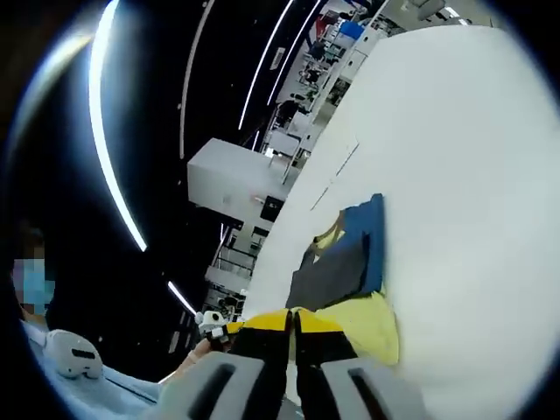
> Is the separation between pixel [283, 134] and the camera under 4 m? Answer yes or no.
Yes.
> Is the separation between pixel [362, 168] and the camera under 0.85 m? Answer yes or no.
Yes.
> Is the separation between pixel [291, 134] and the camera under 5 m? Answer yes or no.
Yes.
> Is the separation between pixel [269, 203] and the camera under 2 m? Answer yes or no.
No.
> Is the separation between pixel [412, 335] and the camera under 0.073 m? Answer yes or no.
No.
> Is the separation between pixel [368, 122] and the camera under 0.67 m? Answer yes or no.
Yes.
